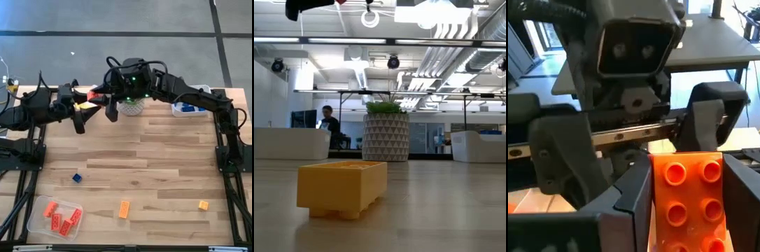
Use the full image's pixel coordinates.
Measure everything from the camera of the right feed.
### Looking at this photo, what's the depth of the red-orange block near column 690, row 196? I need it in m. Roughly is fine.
around 0.09 m

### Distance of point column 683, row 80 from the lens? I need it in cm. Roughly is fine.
around 263 cm

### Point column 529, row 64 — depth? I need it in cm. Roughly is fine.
around 313 cm

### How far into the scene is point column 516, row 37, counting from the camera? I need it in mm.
around 2933 mm

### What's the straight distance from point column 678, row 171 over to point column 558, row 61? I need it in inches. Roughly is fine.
around 138 in

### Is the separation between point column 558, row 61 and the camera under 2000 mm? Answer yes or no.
no

